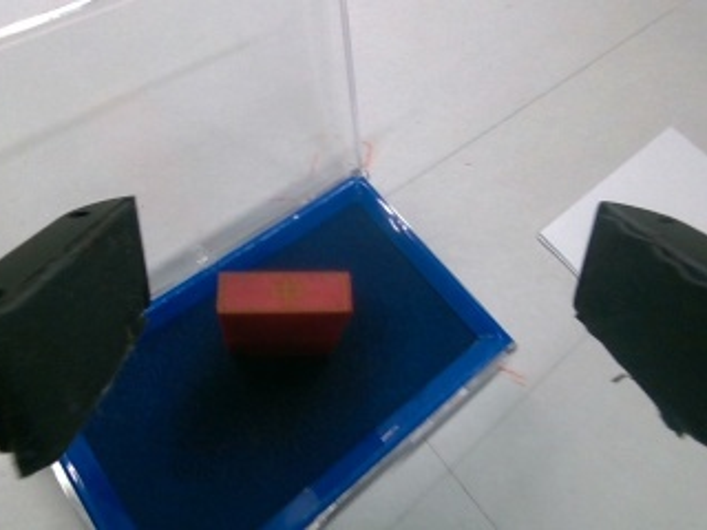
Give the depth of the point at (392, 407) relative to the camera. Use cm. 14.9 cm
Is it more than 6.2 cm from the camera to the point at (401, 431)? yes
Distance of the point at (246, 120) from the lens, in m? 0.206 m
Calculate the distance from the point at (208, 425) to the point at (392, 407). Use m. 0.056 m
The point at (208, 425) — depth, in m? 0.139 m
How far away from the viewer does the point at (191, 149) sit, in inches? 7.7 in
